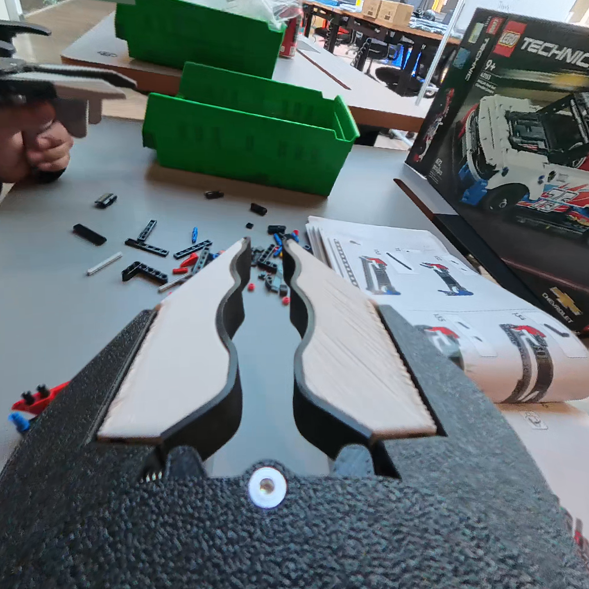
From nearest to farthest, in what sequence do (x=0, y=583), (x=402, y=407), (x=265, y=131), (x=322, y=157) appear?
(x=0, y=583) < (x=402, y=407) < (x=265, y=131) < (x=322, y=157)

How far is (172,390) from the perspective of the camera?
71 millimetres

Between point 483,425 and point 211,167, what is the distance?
0.484 metres

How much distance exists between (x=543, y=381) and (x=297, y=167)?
374mm

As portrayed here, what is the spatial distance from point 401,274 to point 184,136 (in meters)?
0.340

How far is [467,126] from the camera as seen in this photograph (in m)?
0.555

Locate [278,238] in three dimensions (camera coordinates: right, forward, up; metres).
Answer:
(-0.022, 0.403, 0.072)

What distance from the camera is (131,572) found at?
0.143ft

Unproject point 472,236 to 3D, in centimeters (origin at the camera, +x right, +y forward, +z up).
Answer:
(27.4, 53.3, 9.6)

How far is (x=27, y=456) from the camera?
0.058 m

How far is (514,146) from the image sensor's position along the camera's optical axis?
48.0 cm

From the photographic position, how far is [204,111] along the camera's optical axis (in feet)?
1.332

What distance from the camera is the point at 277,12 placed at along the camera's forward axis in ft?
1.831

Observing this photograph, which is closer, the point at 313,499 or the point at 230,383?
the point at 313,499

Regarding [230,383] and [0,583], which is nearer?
[0,583]

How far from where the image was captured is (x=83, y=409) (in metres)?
0.066

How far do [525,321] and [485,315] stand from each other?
32mm

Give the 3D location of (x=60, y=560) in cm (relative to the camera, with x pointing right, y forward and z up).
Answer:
(-3.1, 4.4, -3.5)

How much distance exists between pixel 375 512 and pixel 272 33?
2.320ft

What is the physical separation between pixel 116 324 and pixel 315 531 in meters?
0.271

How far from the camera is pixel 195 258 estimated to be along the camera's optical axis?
0.342 metres

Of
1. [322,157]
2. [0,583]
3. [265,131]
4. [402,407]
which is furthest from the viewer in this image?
[322,157]

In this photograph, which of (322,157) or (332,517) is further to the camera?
(322,157)
